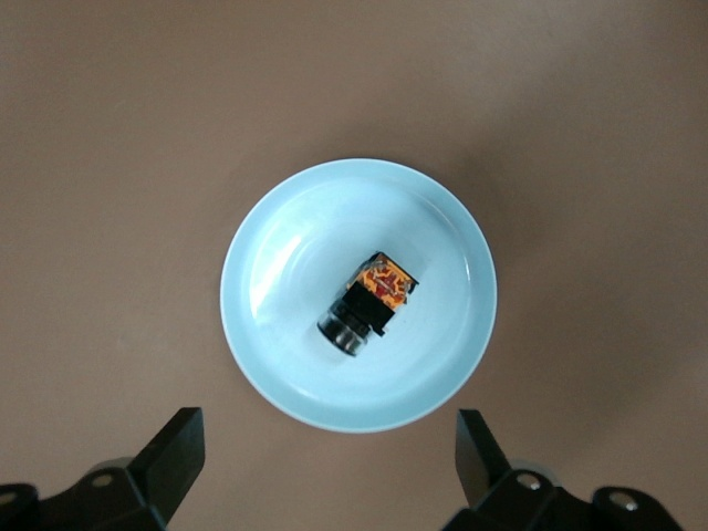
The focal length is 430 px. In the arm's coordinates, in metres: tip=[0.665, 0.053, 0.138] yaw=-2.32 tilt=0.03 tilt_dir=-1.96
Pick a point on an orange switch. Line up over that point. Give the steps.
Orange switch: at (370, 304)
Going straight down, the gripper lands at: (336, 352)
Error right in the image ≈ 0.022 m
Error up in the image ≈ 0.030 m
Image right, in the arm's axes = (cos(yaw), sin(yaw)) = (cos(-2.32), sin(-2.32)) = (-0.681, -0.732)
Image up, in the arm's axes = (-sin(yaw), cos(yaw)) = (0.732, -0.681)
Move = error right × image right + error up × image up = 0.022 × (-0.681, -0.732) + 0.030 × (0.732, -0.681) = (0.007, -0.037) m
Goal = tip + move = (0.665, 0.053) + (0.007, -0.037) = (0.672, 0.016) m
Distance to move = √(0.007² + (-0.037)²) = 0.038 m
Lined up before the move (within 0.02 m)? 0.038 ≥ 0.02, so no
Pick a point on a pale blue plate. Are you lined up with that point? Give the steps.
Pale blue plate: at (272, 332)
Going straight down, the gripper lands at: (336, 352)
Error right in the image ≈ -0.045 m
Error up in the image ≈ 0.009 m
Image right, in the arm's axes = (cos(yaw), sin(yaw)) = (cos(-2.32), sin(-2.32)) = (-0.681, -0.732)
Image up, in the arm's axes = (-sin(yaw), cos(yaw)) = (0.732, -0.681)
Move = error right × image right + error up × image up = -0.045 × (-0.681, -0.732) + 0.009 × (0.732, -0.681) = (0.037, 0.027) m
Goal = tip + move = (0.665, 0.053) + (0.037, 0.027) = (0.702, 0.080) m
Distance to move = √(0.037² + 0.027²) = 0.046 m
Lined up (within 0.02 m)? 0.046 ≥ 0.02, so no
